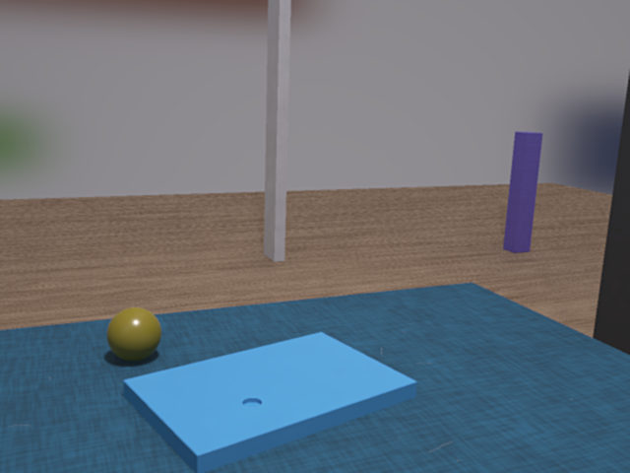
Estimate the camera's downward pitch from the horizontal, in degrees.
13

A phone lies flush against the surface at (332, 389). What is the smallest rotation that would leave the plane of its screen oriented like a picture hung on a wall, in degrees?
90

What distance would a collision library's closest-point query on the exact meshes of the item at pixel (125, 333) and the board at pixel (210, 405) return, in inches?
1.4

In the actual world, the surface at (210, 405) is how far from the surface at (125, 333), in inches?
4.1

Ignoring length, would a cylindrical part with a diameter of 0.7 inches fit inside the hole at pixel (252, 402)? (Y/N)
N

